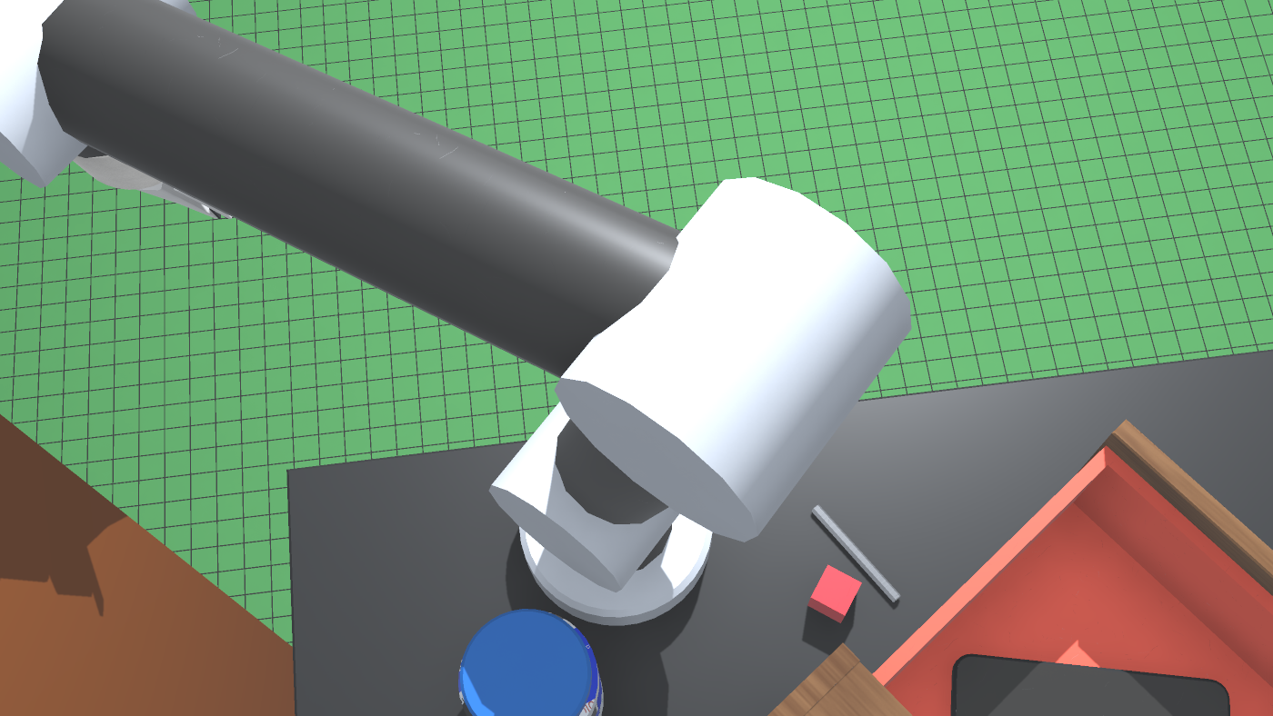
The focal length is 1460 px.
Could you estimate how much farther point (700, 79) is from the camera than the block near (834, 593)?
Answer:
1.117 m
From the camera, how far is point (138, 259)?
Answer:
1.986 m
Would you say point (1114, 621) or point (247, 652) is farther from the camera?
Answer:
point (247, 652)
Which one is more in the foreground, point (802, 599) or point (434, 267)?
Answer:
point (434, 267)
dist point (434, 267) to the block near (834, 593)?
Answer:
0.467 m
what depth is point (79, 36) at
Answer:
0.645 m
